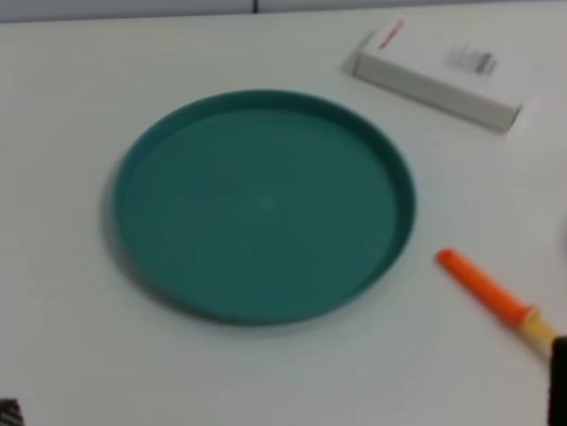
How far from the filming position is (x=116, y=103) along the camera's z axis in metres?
0.58

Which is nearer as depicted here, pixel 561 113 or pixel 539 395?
pixel 539 395

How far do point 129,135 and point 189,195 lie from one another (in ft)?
0.29

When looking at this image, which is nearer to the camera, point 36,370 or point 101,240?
point 36,370

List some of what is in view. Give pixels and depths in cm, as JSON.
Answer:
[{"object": "green plate", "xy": [264, 203], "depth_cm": 50.5}]

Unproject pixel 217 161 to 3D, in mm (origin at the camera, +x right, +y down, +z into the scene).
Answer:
(-54, -42, 531)

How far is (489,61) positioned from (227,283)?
329 millimetres

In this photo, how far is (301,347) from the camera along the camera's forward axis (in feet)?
1.41

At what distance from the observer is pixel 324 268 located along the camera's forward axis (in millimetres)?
467

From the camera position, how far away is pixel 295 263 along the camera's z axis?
469 mm

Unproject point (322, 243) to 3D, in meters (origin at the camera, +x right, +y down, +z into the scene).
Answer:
(0.029, 0.022, 0.482)

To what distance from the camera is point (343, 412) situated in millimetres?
401

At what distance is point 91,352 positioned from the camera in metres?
0.42

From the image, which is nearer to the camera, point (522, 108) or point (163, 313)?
point (163, 313)

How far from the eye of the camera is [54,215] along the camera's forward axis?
19.27 inches

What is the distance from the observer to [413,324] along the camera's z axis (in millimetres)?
445

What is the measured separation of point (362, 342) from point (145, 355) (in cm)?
14.2

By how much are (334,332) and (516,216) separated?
0.18 metres
